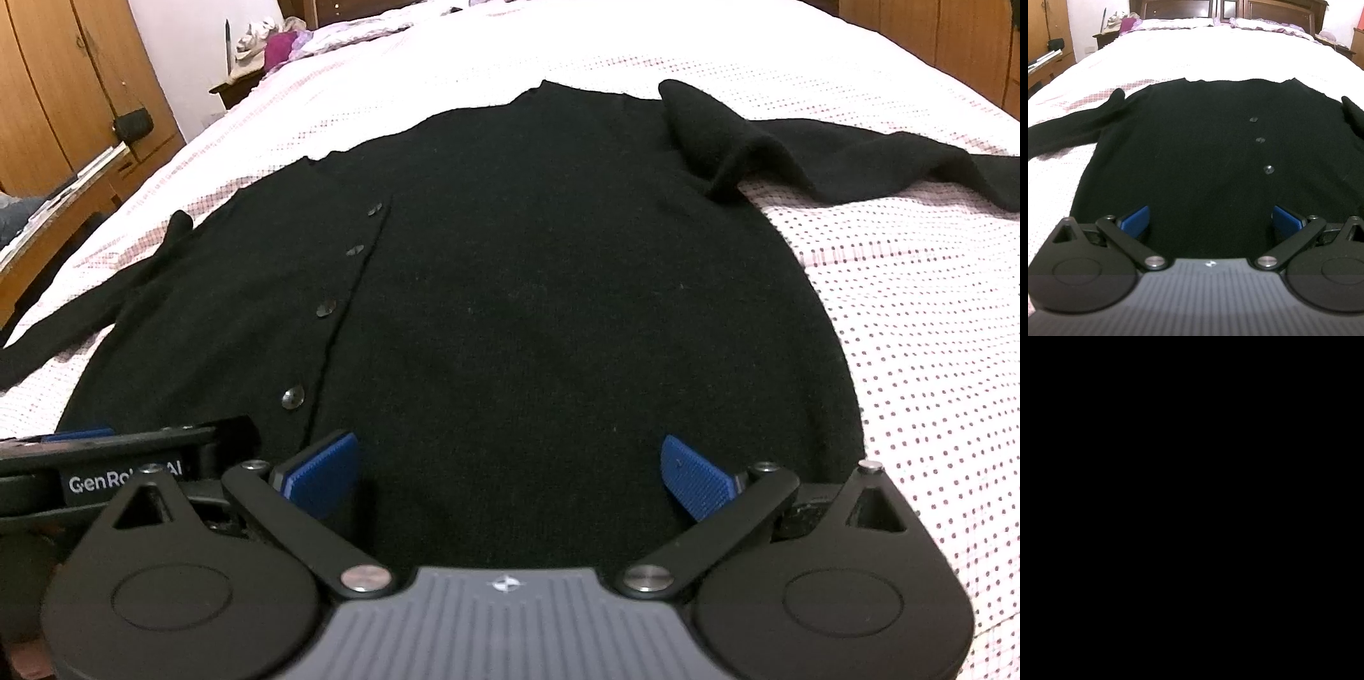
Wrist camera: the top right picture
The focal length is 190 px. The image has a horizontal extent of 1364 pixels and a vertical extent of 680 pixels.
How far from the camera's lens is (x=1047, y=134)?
0.952 feet

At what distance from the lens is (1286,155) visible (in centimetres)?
23.1

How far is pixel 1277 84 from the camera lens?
0.369 m

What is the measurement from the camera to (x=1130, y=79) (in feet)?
1.317

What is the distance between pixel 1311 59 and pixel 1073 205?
3.068 ft

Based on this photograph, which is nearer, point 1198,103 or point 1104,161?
point 1104,161

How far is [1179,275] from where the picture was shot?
58 mm

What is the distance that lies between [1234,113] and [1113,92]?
23.7cm

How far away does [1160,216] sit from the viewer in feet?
0.586

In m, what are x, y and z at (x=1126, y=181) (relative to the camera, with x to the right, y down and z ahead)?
(-0.078, 0.016, 0.206)

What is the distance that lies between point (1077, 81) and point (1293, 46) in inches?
41.61

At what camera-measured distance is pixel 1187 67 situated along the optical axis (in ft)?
1.440

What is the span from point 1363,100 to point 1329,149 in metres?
0.351

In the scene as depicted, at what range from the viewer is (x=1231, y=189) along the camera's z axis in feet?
0.656

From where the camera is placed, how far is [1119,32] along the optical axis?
1.395 m

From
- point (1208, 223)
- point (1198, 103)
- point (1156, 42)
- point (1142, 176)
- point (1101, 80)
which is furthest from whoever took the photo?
point (1156, 42)

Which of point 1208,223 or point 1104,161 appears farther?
point 1104,161

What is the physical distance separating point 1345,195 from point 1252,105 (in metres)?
0.214

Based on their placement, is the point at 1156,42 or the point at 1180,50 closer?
the point at 1180,50

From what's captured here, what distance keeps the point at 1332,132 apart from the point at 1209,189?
0.240m

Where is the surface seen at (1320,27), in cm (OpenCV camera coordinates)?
(134.7, -156.5, 136.3)

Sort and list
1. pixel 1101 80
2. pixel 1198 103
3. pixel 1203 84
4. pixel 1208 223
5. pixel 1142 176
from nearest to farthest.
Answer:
pixel 1208 223, pixel 1142 176, pixel 1198 103, pixel 1203 84, pixel 1101 80

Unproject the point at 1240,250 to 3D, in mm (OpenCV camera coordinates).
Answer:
(38, 72, 154)
